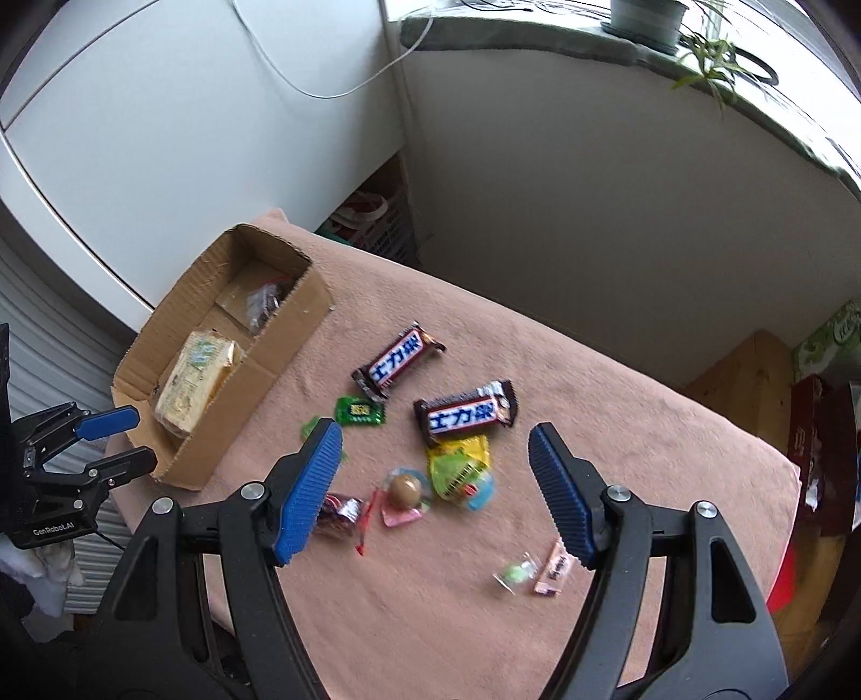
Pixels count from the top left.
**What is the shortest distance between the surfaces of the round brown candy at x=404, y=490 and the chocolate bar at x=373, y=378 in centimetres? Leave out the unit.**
6.2

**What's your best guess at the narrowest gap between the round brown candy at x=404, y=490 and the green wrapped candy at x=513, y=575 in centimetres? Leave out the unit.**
8.4

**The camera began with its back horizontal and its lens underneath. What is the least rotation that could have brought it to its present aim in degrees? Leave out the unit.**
26

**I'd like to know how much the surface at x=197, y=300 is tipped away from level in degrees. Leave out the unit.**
79

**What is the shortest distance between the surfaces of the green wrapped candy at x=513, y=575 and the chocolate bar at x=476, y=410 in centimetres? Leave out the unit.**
10.3

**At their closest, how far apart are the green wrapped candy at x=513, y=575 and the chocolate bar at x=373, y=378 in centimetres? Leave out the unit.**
16.5

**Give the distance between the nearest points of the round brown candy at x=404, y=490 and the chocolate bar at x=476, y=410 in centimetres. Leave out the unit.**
2.7

